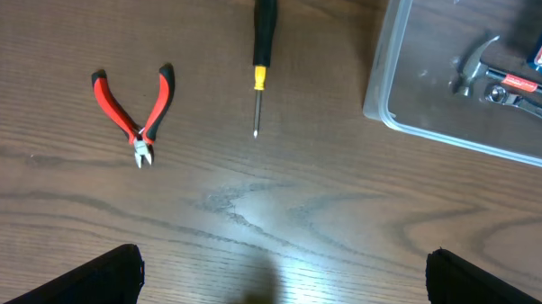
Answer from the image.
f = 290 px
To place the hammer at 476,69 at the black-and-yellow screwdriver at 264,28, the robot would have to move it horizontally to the left in the image.
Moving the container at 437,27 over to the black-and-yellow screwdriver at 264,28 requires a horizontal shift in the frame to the left.
